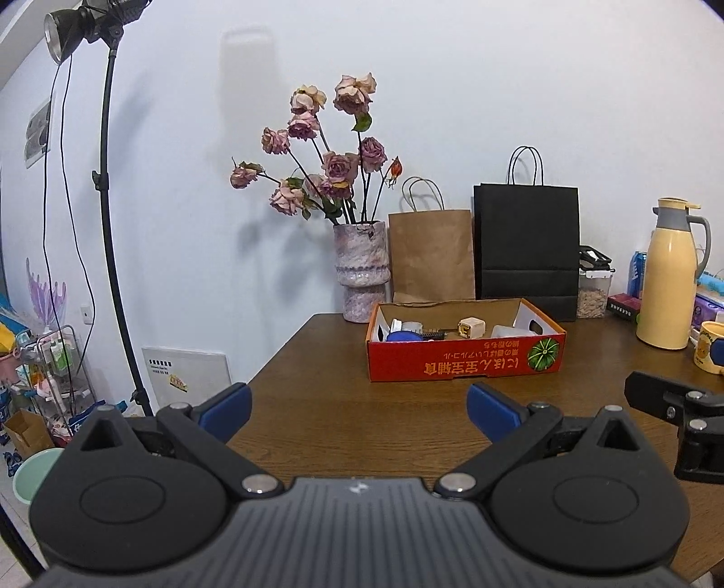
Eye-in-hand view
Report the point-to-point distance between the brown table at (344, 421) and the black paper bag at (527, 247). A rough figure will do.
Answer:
57 cm.
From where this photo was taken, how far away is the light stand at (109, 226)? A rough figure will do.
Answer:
64 cm.
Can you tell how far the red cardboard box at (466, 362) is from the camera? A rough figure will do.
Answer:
50 cm.
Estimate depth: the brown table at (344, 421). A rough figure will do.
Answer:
43 cm.
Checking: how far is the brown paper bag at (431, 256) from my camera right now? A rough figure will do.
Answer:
80 cm.
